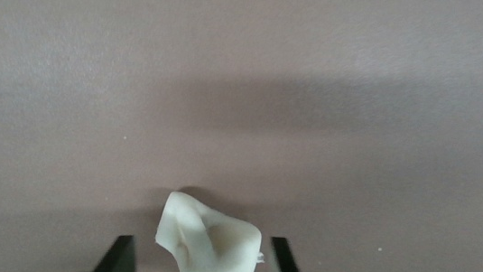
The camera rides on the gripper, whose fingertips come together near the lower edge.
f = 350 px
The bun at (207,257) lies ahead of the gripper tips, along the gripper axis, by 1.6 cm.
